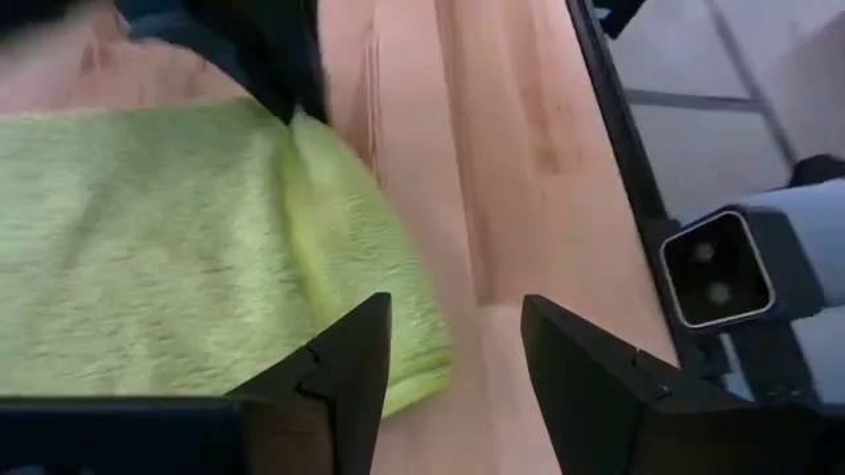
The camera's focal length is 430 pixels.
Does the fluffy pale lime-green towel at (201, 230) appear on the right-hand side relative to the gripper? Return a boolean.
False
